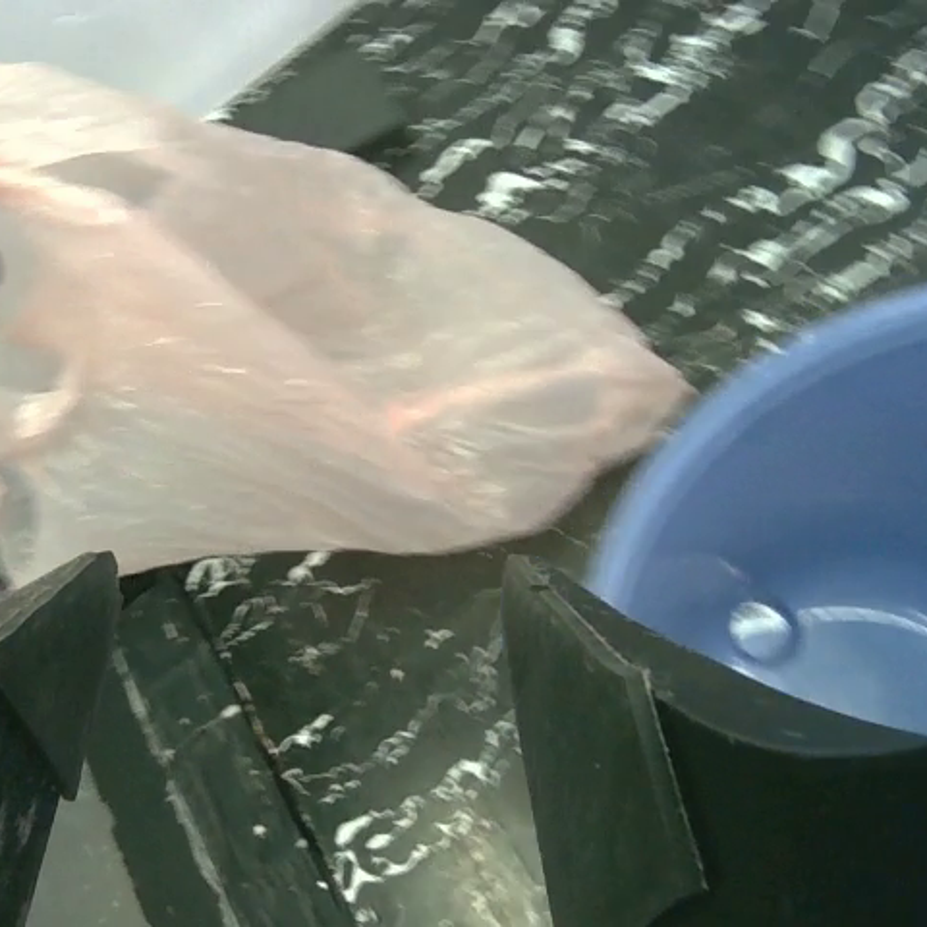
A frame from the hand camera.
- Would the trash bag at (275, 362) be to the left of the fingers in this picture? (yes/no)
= yes
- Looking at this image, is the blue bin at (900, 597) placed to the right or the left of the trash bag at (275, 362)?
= right
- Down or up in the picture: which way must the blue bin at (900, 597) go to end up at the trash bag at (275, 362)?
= up
